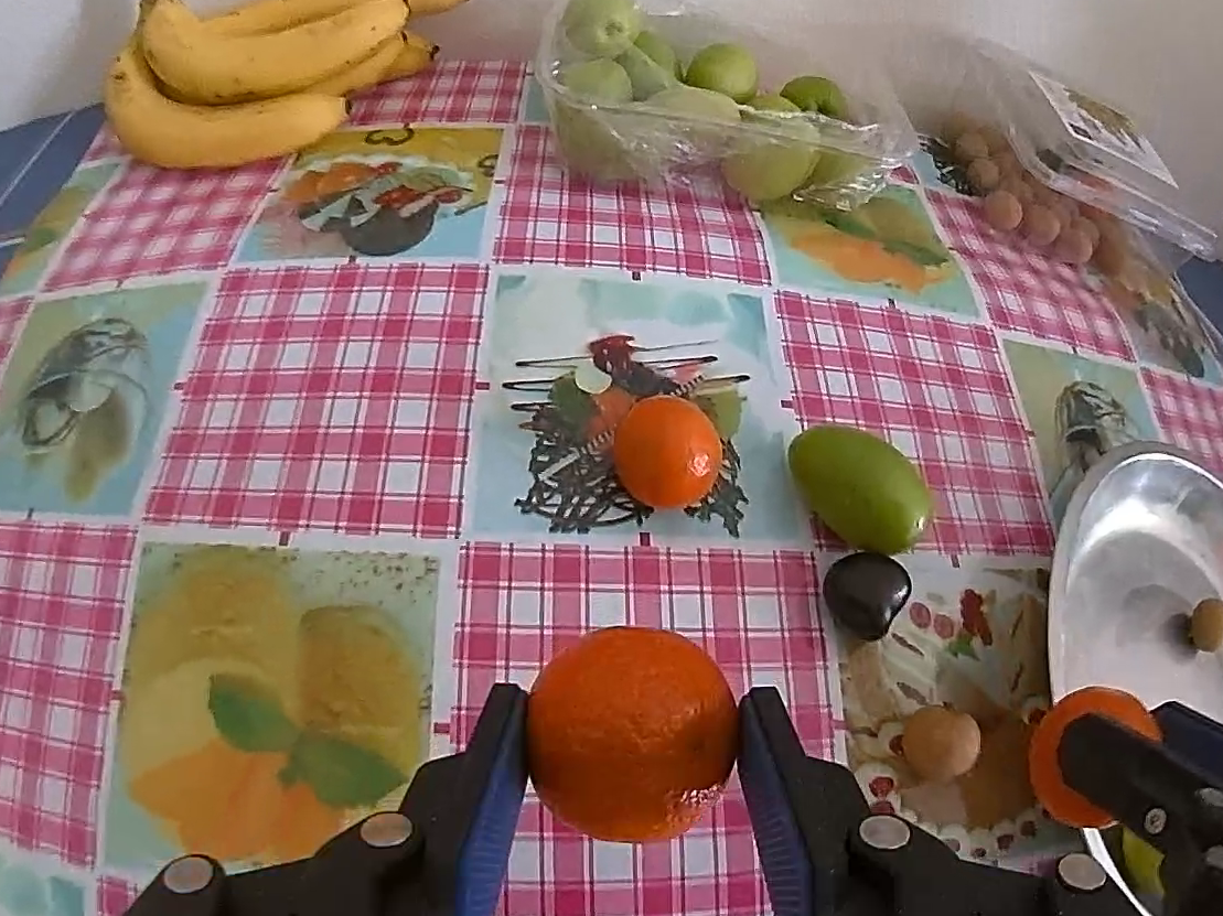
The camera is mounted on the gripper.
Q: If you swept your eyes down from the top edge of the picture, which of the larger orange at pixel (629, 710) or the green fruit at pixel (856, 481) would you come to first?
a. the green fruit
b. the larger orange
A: a. the green fruit
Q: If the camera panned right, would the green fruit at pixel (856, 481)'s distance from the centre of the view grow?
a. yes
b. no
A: b. no
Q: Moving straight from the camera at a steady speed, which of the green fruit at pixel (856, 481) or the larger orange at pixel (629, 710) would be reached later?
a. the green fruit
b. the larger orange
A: a. the green fruit
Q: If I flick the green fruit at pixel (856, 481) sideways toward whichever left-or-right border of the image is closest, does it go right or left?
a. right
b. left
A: a. right
